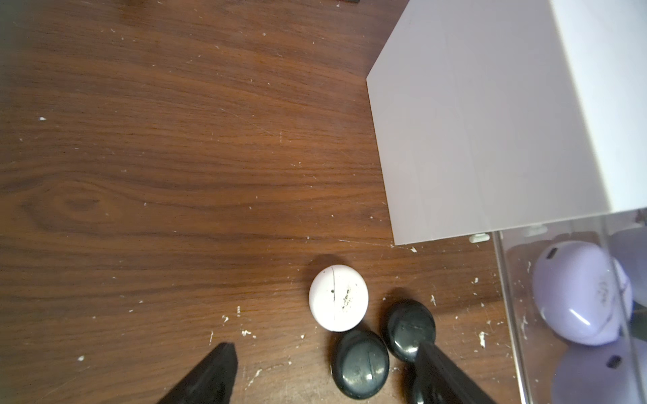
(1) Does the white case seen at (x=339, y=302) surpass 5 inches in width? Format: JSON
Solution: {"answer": false}
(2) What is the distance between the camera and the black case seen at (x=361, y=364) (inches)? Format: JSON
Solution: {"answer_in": 6.8}
